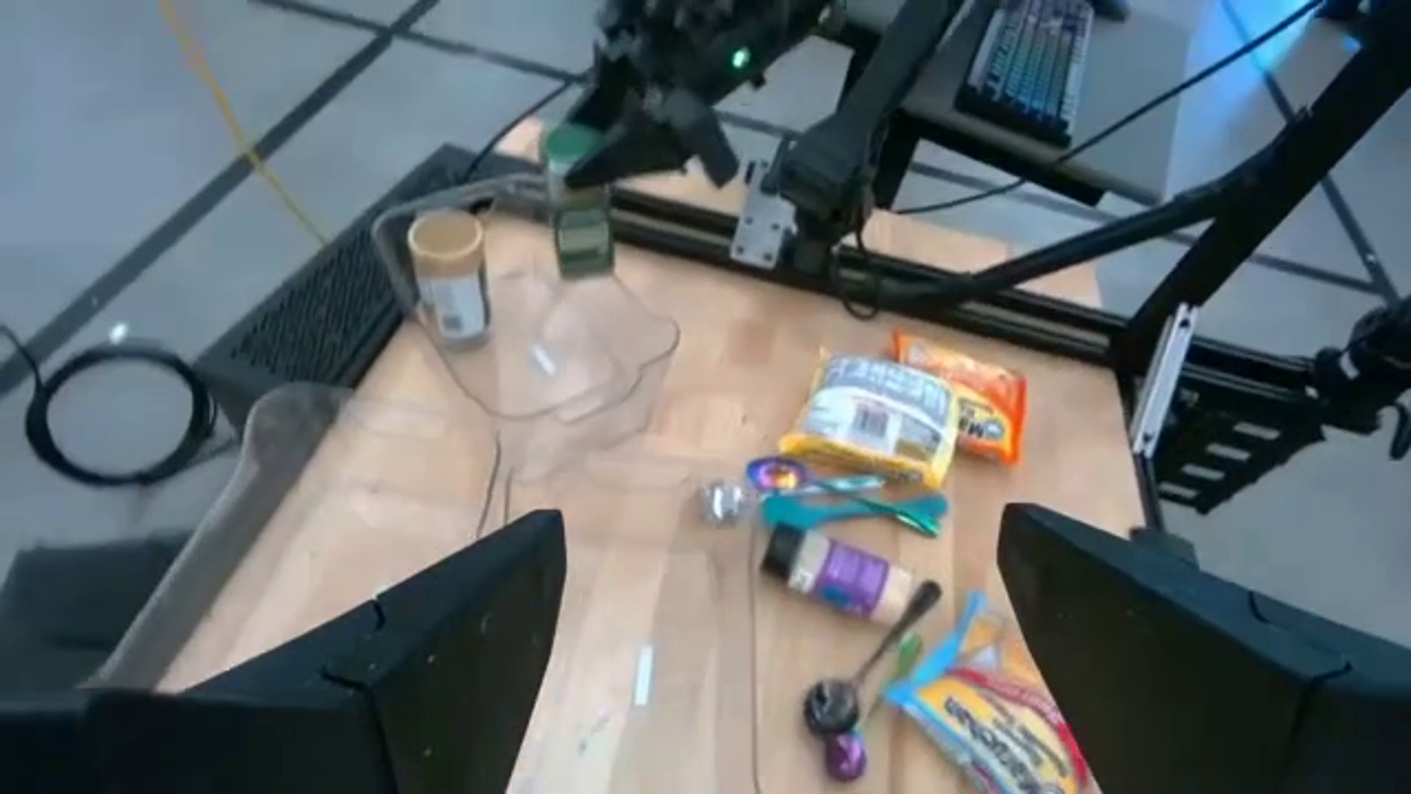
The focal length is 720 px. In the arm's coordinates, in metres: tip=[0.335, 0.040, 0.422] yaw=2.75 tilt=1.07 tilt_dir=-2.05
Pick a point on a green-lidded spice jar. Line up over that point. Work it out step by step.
Green-lidded spice jar: at (580, 208)
Spot straight below the gripper: below the image
Error right in the image ≈ -0.072 m
Error up in the image ≈ 0.378 m
Image right, in the arm's axes = (cos(yaw), sin(yaw)) = (cos(2.75), sin(2.75)) = (-0.924, 0.382)
Image up, in the arm's axes = (-sin(yaw), cos(yaw)) = (-0.382, -0.924)
Move = error right × image right + error up × image up = -0.072 × (-0.924, 0.382) + 0.378 × (-0.382, -0.924) = (-0.078, -0.377) m
Goal = tip + move = (0.335, 0.040) + (-0.078, -0.377) = (0.257, -0.337) m
Length of the move = √((-0.078)² + (-0.377)²) = 0.385 m
Lined up before moving (within 0.02 m)? 0.385 ≥ 0.02, so no
